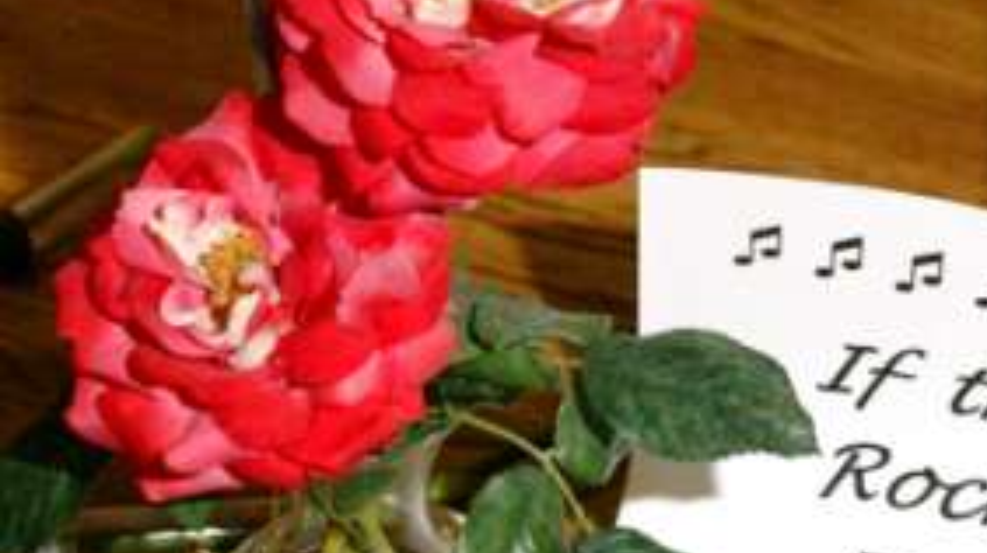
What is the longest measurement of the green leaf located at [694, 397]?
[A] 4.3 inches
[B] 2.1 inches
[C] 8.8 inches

B

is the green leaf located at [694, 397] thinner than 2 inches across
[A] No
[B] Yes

B

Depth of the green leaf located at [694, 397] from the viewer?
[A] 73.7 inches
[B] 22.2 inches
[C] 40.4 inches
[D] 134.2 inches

C

